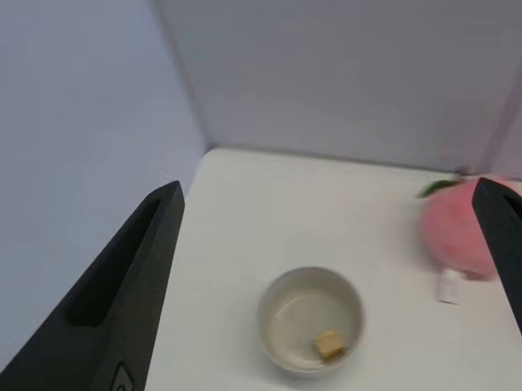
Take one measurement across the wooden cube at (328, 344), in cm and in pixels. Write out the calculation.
Physical size ~ 3.2 cm
Opposite edges: (322, 331), (336, 359)
Size in pixels = sqrt((336 - 322)**2 + (359 - 331)**2) = 31 px
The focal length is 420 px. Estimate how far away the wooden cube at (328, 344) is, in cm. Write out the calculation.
Distance = focal length * physical size / size in pixels = 420 * 3.2 / 31 = 43.4 cm
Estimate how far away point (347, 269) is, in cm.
51.4
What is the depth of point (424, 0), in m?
0.384
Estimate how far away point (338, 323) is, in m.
0.465
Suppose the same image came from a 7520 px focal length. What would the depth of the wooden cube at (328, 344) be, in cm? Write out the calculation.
Distance = focal length * physical size / size in pixels = 7520 * 3.2 / 31 = 776.3 cm
